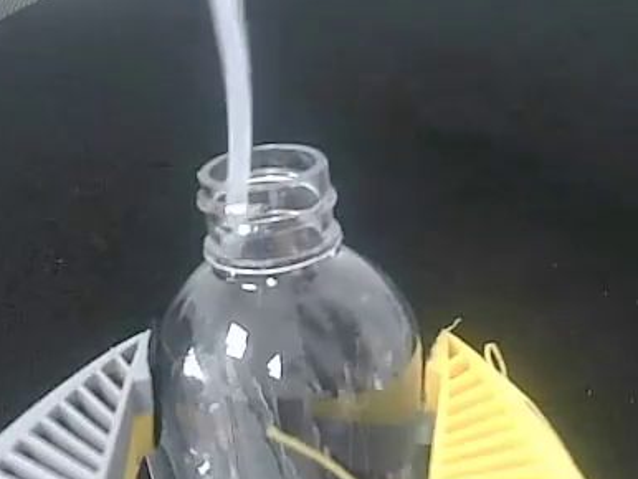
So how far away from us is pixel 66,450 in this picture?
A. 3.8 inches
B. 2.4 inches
A.
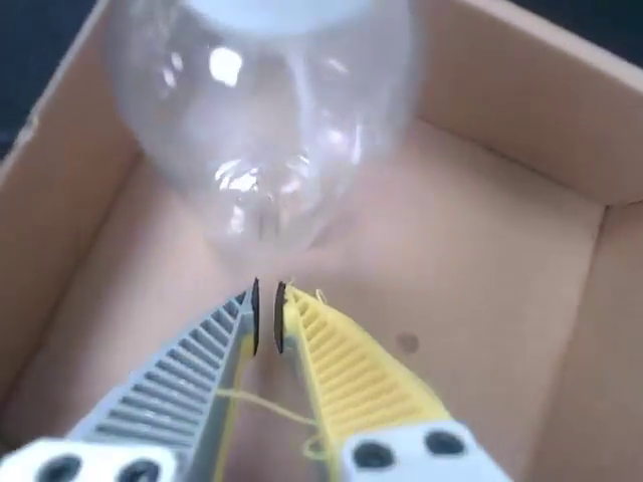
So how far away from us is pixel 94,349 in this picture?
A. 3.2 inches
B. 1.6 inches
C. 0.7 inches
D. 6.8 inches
D.
